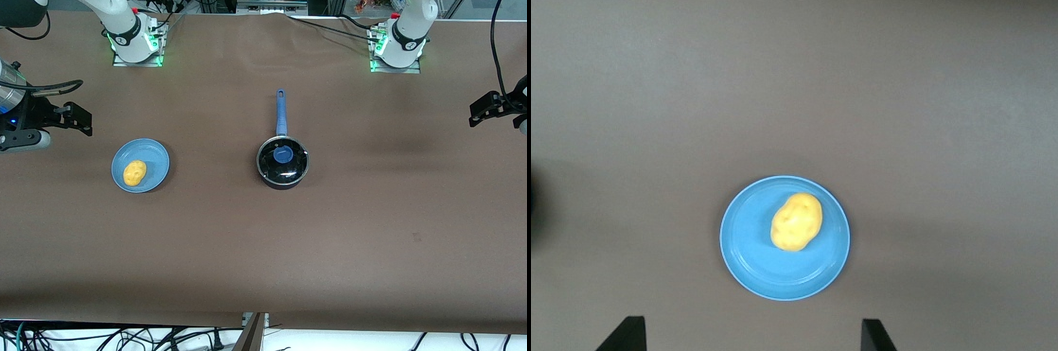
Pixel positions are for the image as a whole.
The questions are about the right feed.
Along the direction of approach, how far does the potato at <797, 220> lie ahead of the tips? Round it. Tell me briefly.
Close to 36 centimeters.

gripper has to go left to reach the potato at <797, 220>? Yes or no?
No.

